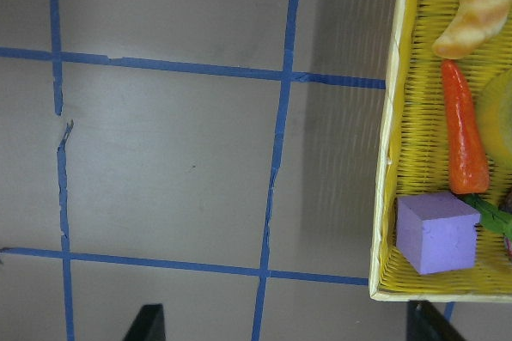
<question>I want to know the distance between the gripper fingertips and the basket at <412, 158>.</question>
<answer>32.6 cm away.</answer>
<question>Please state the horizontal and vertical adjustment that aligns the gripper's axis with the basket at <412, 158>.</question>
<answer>The gripper should go 16.2 cm right and 4.1 cm up.</answer>
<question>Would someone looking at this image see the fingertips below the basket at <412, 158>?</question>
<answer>Yes.</answer>
